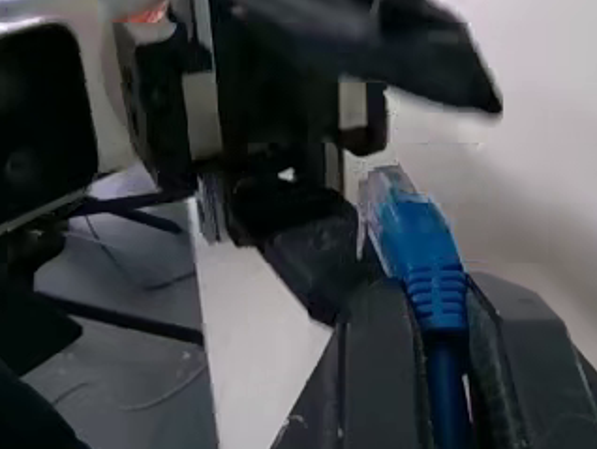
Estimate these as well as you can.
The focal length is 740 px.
Prompt: Estimate how far from the lens the point at <211, 77> is. Give it in centimetres. Reply in plain English.
Response: 17.6 cm.

Prompt: Given the point at <492, 200> and the point at <331, 260>, return the one farther from the camera. Reply in plain English.
Response: The point at <492, 200> sits farther back.

Prompt: What's the z-distance of the point at <91, 53> from the camera, in centimetres? Reply in plain English.
Response: It's 18.1 cm away.

Prompt: I need to know: is the point at <30, 429> nearer the camera than the point at <222, 29> is?
Response: nope

Prompt: does the point at <306, 27> sit further than 29 cm away from the lens
Response: nope

Prompt: Taking depth into account, what's the distance between the point at <30, 429> and the point at <211, 77>, in centimetres? Reply in plain English.
Response: That's roughly 91.0 cm.

